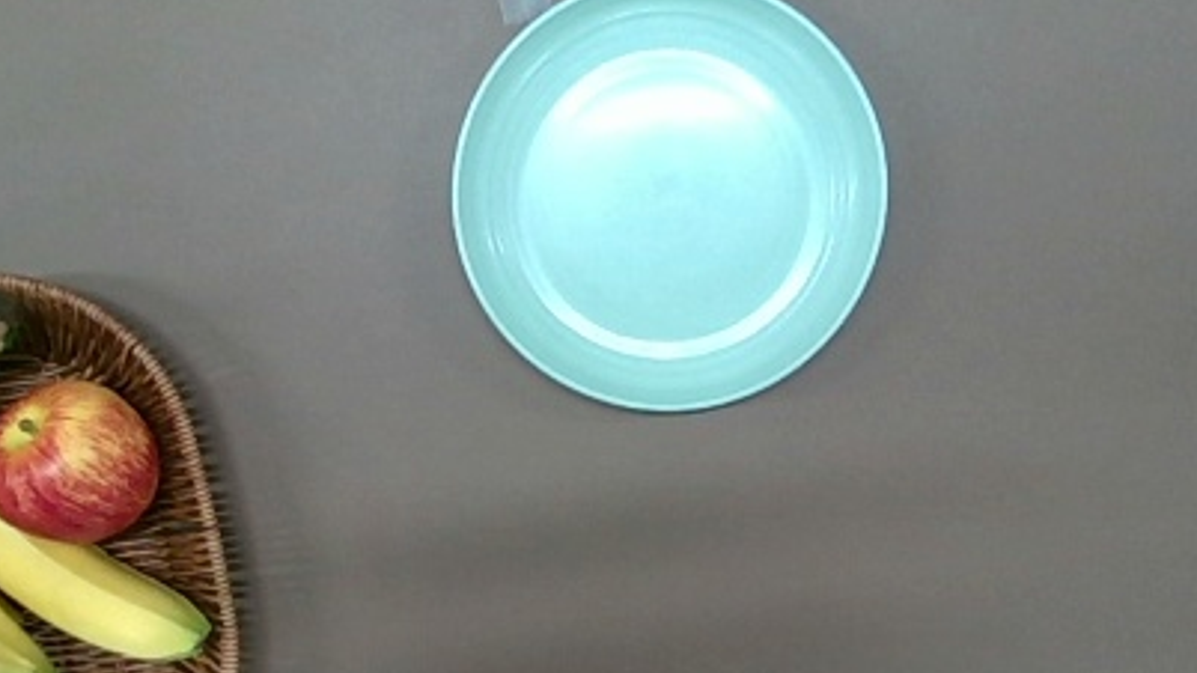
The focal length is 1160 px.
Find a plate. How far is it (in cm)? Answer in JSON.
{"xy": [671, 192], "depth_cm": 54.6}
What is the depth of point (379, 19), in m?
0.543
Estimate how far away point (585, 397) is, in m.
0.566
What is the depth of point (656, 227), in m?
0.549
